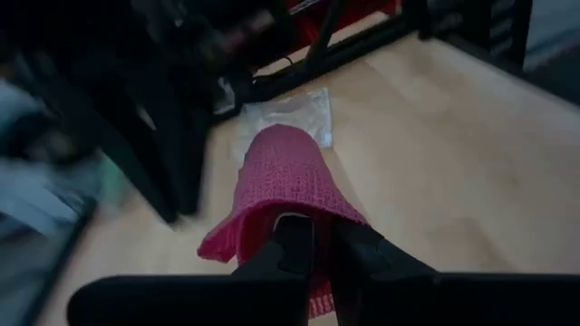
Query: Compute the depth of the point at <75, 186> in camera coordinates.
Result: 49.7 centimetres
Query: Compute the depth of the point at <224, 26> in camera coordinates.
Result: 15.7 centimetres
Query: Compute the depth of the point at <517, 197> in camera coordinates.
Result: 26.7 centimetres
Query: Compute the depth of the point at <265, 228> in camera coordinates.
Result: 9.3 centimetres
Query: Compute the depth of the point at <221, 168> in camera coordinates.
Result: 49.5 centimetres
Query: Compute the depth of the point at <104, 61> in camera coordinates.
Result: 14.8 centimetres
